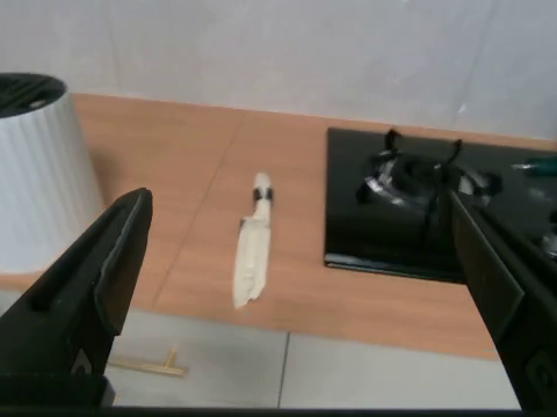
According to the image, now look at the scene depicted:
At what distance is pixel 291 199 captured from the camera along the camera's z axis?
23.80 inches

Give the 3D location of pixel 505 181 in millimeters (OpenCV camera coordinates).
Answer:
(402, -49, 680)

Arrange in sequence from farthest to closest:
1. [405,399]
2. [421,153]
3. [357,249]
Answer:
[421,153] → [357,249] → [405,399]

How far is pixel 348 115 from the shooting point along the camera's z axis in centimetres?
93.2

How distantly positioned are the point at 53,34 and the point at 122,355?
2.670 feet

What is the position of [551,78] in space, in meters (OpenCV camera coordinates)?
(0.602, -0.289, 0.846)

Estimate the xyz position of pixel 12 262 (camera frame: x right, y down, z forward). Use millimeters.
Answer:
(-322, 65, 448)

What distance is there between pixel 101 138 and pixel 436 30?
71.5 cm

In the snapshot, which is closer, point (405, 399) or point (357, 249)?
point (405, 399)

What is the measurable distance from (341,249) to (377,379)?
0.176 meters

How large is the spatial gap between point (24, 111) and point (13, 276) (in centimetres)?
21.0

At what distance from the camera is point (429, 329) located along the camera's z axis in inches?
17.42

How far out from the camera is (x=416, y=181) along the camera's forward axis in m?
0.642

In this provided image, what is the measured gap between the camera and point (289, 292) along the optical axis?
18.37 inches

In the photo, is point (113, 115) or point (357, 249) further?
point (113, 115)

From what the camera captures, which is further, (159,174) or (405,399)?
(159,174)

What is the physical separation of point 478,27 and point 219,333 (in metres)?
0.795

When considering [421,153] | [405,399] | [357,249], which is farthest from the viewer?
[421,153]

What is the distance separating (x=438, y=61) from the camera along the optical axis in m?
0.839

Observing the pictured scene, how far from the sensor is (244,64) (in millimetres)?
872

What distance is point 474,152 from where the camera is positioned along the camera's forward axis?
0.759 metres

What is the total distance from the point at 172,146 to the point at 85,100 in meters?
0.303

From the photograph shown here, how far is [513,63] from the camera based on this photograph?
2.727 ft
